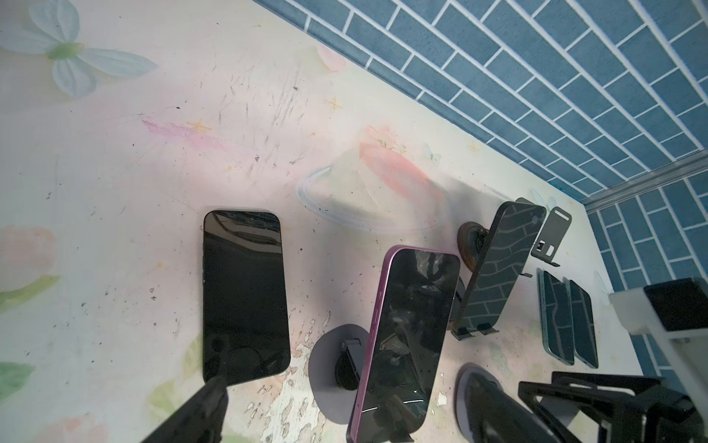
If I widen the canvas only on the side opposite where the light blue butterfly near (55, 14) lies relative to the gripper, do I extend the right or left edge? Answer: right
If I tell a helper to swap the purple-edged phone near (419, 272) with the light blue butterfly near (55, 14), in which direction would they carry the purple-edged phone near (419, 272) across the image, right or left? Answer: left
If someone viewed this photo upside down, would the black phone near (247, 336) look higher than the light blue butterfly near (55, 14) to them? Answer: yes
After a horizontal flip of this photo, the gripper would be on which side of the purple-edged phone near (419, 272): left or right? Answer: right
